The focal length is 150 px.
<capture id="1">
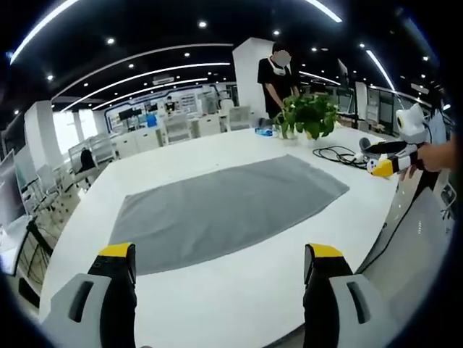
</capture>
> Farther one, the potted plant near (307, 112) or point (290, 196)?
The potted plant near (307, 112).
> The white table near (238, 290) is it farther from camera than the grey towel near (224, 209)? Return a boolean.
false
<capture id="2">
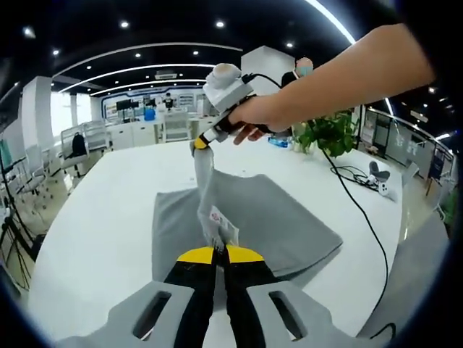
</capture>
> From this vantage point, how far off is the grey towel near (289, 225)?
Roughly 12.6 inches from the viewpoint.
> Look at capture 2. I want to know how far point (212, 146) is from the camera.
Looks like 35.7 inches.
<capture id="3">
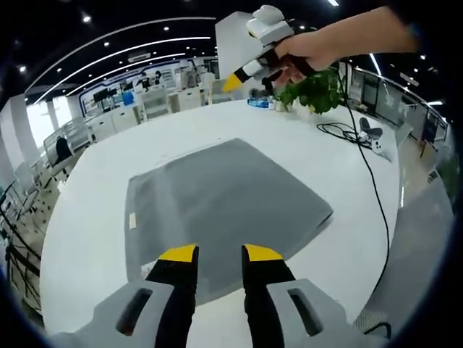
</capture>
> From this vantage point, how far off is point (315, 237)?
Looks like 8.2 inches.
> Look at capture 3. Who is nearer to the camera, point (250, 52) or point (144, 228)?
Point (144, 228) is nearer the lens.
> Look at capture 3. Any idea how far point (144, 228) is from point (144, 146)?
Around 15.9 inches, point to point.
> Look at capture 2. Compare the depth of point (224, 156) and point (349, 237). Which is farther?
Point (224, 156) is the farther one.
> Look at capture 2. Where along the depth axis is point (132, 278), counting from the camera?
I'd say 6.9 inches.
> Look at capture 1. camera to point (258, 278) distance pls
It's roughly 8.3 inches from the lens.
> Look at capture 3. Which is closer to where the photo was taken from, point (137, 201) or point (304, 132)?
Point (137, 201) is in front.
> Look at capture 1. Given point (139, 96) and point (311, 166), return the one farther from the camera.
Point (139, 96) is deeper.
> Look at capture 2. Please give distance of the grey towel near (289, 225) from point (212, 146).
Best guess: 27.4 inches.
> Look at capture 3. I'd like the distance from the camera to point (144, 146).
It's roughly 21.1 inches from the lens.
